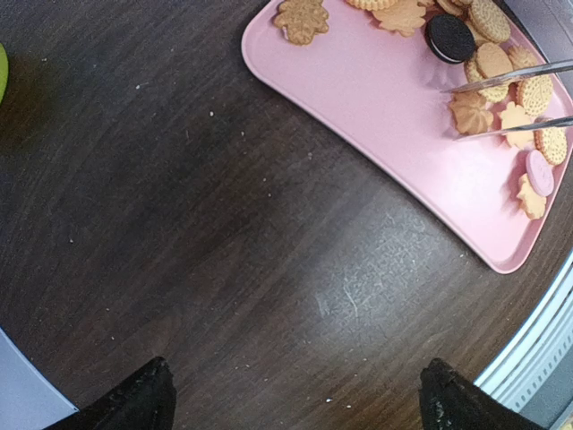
**If you read the photo like a line of English text, does the pink round at x=540, y=172 come after or before the middle?**
After

**To approach the pink round at x=540, y=172 from its side facing away from the gripper, should you come in from the left or right, in the camera's view?**
Right

